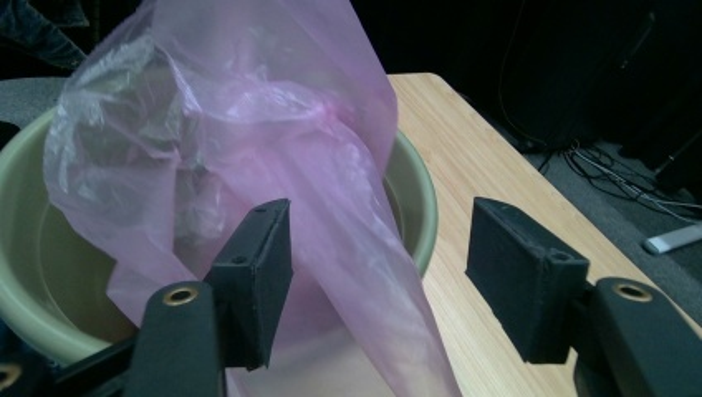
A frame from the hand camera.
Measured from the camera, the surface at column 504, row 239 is 85 mm away.
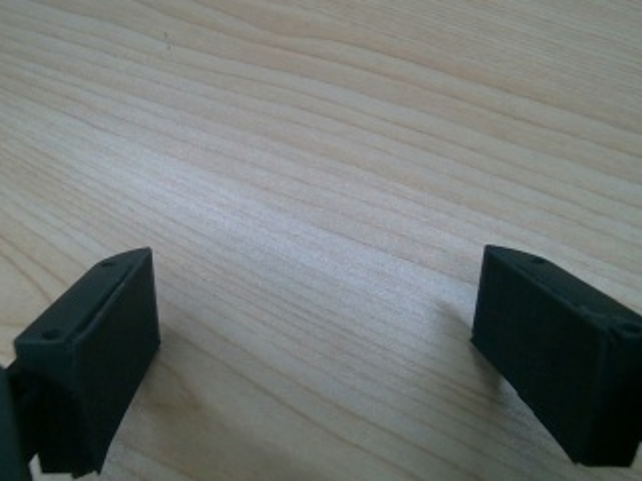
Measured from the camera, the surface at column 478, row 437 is 98 mm away.
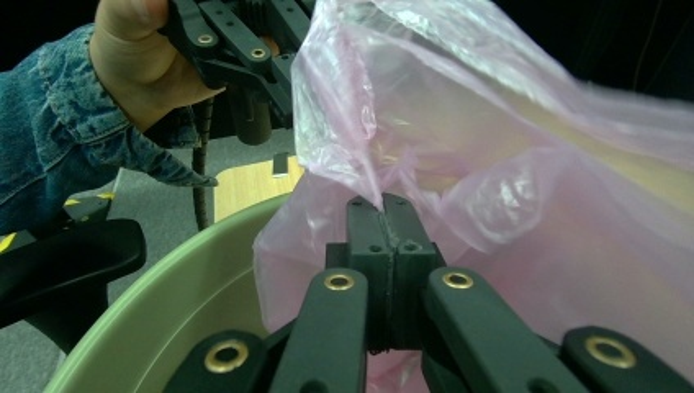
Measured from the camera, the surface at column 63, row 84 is 250 mm away.
